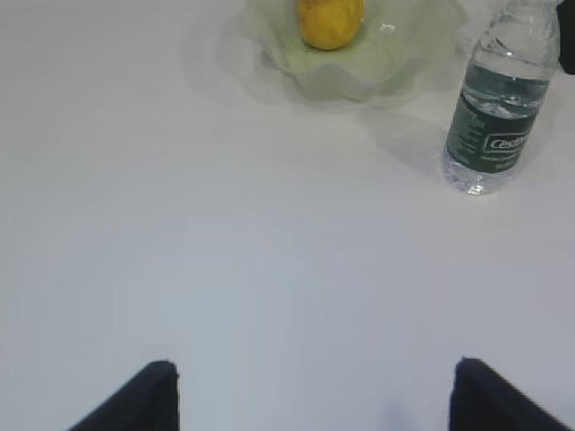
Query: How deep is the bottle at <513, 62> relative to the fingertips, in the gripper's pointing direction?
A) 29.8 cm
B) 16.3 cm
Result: A
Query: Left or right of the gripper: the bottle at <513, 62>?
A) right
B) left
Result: A
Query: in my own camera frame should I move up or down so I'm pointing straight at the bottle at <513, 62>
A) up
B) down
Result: A
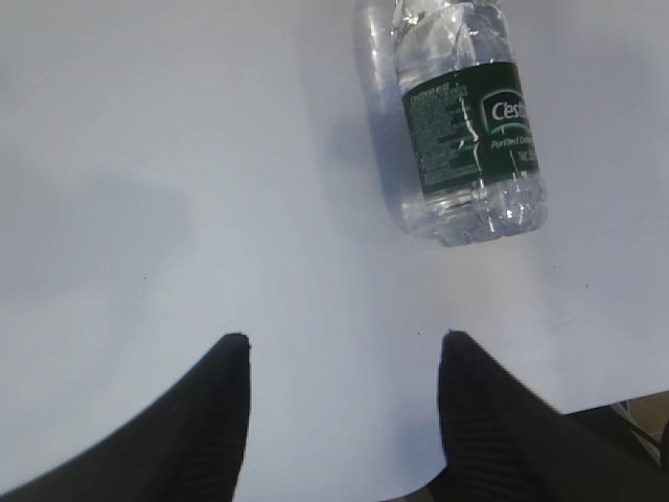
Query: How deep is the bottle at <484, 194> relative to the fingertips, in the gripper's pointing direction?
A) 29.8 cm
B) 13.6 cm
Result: B
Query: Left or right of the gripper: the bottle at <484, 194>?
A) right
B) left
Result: A
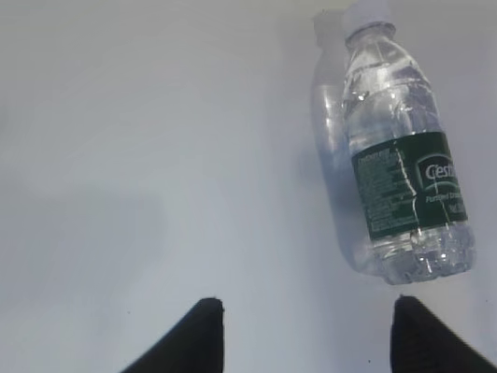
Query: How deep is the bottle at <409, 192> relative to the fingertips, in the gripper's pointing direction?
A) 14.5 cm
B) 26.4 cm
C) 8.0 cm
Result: A
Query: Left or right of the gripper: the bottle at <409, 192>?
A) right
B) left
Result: A
